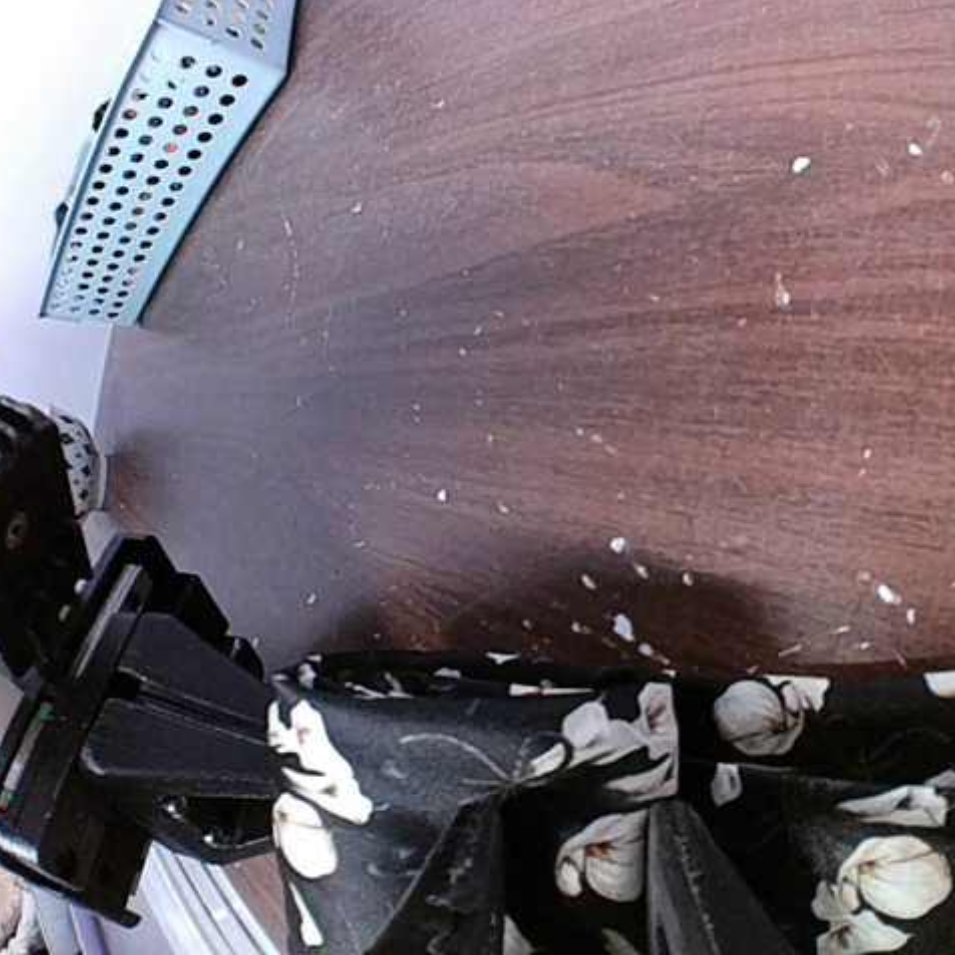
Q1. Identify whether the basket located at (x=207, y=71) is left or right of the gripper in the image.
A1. left

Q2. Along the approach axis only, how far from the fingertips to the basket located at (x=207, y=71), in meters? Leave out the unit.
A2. 0.270

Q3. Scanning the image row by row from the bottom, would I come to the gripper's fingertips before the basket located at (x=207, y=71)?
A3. yes

